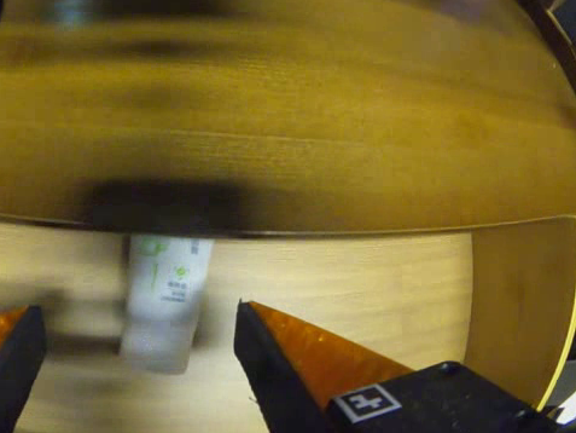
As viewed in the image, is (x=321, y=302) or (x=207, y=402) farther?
(x=321, y=302)

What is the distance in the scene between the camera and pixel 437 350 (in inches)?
10.48

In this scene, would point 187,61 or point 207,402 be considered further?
point 207,402

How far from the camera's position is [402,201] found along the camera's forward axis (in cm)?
13.3

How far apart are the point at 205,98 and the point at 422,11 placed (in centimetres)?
13.4

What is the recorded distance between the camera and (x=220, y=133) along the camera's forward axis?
0.382 ft

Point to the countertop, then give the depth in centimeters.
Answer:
(277,100), 12.6 centimeters

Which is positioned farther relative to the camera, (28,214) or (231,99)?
(231,99)

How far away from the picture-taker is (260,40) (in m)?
0.13

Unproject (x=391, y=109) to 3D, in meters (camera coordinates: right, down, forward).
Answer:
(0.041, -0.043, 0.142)

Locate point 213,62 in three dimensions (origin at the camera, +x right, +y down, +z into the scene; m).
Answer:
(-0.023, -0.059, 0.122)

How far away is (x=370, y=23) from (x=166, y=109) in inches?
4.10

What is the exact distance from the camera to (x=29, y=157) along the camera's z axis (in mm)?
94

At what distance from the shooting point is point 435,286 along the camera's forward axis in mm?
269

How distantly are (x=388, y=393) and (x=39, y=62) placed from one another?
0.15 meters

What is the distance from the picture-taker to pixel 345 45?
0.14 m

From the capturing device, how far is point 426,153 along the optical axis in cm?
14.3

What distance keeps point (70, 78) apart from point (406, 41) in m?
0.14
